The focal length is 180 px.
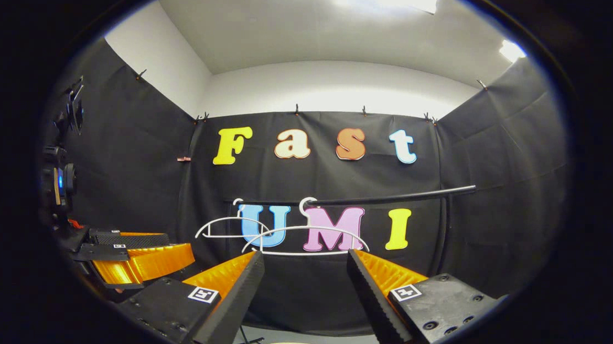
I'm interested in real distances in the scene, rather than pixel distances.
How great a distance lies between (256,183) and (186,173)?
0.556 meters

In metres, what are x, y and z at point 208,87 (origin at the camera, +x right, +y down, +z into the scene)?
(-1.293, -1.261, 1.813)

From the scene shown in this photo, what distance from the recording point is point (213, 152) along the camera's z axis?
112.2cm

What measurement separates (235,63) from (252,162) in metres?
1.829

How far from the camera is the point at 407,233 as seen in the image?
885 mm

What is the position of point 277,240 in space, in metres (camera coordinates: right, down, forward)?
(-0.164, 0.443, 0.929)

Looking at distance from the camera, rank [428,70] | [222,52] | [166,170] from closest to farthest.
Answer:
1. [166,170]
2. [222,52]
3. [428,70]

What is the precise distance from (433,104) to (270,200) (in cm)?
220.8

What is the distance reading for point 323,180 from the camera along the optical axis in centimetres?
103.8

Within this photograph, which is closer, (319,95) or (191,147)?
(191,147)

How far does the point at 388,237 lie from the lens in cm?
88.9

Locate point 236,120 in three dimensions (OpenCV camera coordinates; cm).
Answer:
(-52.7, -44.5, 121.1)

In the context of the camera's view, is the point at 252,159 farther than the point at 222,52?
No

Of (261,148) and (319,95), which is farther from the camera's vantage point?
(319,95)

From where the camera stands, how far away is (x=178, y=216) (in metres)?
0.942

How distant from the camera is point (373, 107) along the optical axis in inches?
49.41

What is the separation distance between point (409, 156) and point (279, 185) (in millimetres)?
895

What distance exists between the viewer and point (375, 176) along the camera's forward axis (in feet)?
3.376

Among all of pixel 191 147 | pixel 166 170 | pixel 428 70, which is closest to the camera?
pixel 166 170

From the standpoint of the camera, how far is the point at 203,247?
91.6cm

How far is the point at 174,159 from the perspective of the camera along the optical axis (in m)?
0.972

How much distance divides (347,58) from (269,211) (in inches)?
90.34

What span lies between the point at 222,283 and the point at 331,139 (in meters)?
1.113
